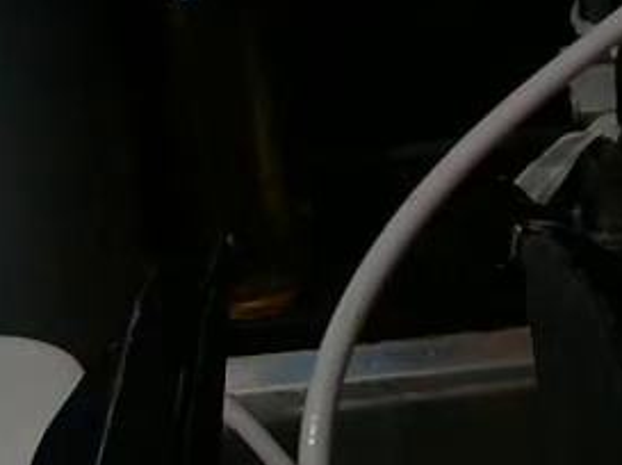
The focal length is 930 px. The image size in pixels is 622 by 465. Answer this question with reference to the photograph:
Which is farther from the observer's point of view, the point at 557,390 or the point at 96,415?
the point at 557,390

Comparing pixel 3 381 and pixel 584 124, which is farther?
pixel 584 124

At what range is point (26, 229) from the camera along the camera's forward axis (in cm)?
45.8

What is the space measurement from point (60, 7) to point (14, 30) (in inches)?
0.96

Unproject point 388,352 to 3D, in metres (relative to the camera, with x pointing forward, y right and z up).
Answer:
(0.497, 0.039, -0.060)

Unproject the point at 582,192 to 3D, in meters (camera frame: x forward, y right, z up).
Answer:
(0.505, 0.144, 0.023)

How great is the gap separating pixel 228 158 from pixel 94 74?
0.277ft

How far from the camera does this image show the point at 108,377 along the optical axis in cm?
8.1

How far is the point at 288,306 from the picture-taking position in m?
0.528

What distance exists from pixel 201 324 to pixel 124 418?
1.4 cm

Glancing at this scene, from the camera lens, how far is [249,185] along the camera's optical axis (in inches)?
19.86

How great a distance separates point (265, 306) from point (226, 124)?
4.12 inches

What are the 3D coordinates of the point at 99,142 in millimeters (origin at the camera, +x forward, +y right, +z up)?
(466, -106, 46)

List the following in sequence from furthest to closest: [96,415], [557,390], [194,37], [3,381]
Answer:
[194,37] > [3,381] > [557,390] > [96,415]

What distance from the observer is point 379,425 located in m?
0.482

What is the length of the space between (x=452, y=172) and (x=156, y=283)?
289 mm

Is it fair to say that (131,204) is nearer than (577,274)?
No

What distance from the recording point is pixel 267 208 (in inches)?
20.12

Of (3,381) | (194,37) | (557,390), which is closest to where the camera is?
(557,390)

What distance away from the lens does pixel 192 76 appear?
47.9 cm

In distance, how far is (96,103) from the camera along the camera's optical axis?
460 mm

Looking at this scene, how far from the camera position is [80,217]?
18.45 inches

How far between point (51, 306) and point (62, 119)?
0.096 m
